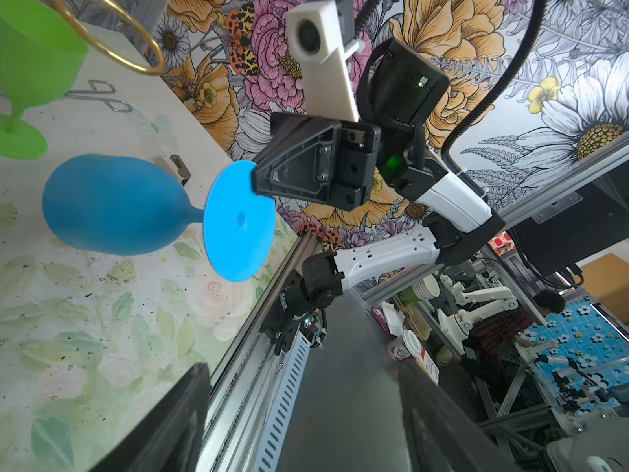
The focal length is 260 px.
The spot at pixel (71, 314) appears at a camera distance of 30.1 cm.
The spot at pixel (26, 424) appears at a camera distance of 23.7 cm.
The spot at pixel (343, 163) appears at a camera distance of 22.8 cm.
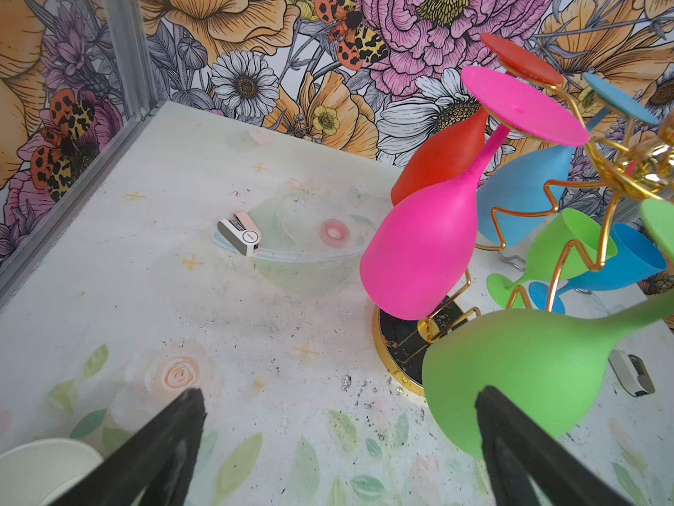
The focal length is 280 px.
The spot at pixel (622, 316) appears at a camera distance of 13.7 cm.
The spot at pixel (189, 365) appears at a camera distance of 31.3 cm.
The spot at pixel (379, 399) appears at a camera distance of 34.9 cm.
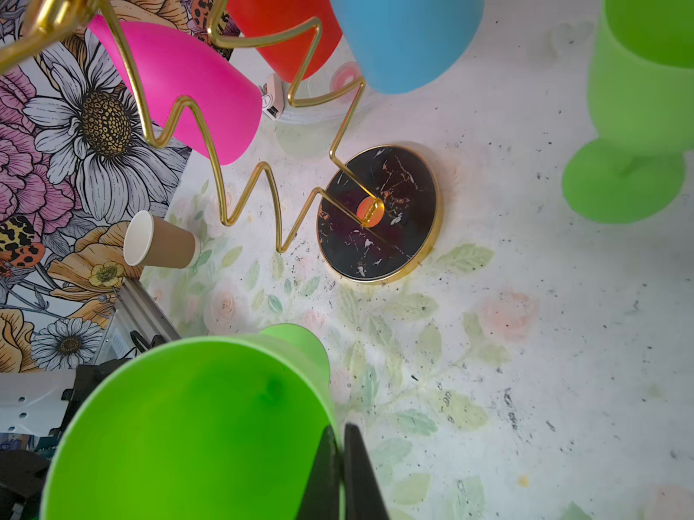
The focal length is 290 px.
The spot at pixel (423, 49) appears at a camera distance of 18.0 cm.
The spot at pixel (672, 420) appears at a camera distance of 20.5 cm.
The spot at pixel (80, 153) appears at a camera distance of 53.6 cm.
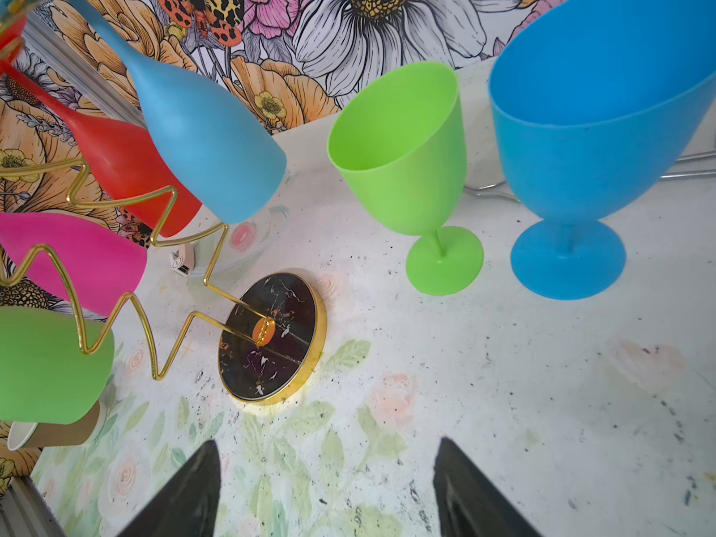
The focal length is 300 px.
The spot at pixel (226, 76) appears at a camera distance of 55.7 cm.
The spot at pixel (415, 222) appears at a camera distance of 21.6 cm.
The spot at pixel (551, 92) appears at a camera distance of 19.4 cm.
